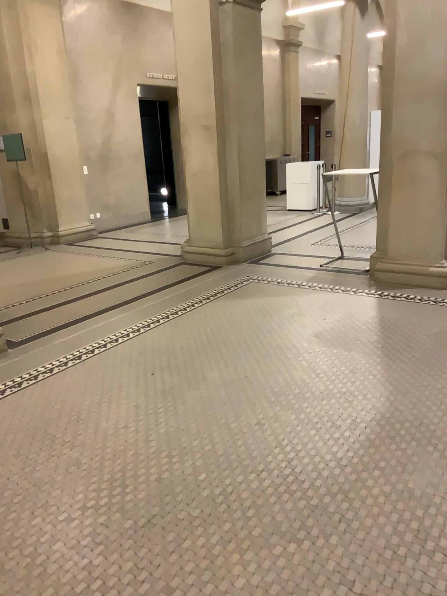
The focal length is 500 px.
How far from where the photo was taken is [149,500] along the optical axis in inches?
86.1

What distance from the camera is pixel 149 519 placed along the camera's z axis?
2.08m

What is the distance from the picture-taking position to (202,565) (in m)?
1.84

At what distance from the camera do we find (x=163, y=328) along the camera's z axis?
424cm

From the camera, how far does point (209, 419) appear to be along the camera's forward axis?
2801mm

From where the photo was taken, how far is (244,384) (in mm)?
3184

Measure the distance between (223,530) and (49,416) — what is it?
1411mm

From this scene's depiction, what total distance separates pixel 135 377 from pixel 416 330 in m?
2.19

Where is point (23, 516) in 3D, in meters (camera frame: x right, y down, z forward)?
(-0.86, 0.97, 2.13)

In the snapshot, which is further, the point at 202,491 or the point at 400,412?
the point at 400,412

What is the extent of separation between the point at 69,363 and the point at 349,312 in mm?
2363

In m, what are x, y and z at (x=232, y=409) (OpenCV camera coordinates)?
(0.06, 0.69, 2.88)

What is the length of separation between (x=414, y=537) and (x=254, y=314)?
266 cm

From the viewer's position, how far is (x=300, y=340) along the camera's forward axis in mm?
3812

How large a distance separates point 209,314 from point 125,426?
1842mm

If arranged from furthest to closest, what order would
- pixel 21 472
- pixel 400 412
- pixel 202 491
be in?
1. pixel 400 412
2. pixel 21 472
3. pixel 202 491

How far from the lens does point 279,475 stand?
2301 millimetres

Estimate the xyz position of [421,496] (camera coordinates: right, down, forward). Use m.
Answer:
(0.85, 0.87, 2.12)

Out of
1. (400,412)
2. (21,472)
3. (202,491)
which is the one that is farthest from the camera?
(400,412)

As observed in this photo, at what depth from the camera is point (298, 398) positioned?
9.74 ft

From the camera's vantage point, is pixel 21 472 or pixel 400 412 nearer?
pixel 21 472

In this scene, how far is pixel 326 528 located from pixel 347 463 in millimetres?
444
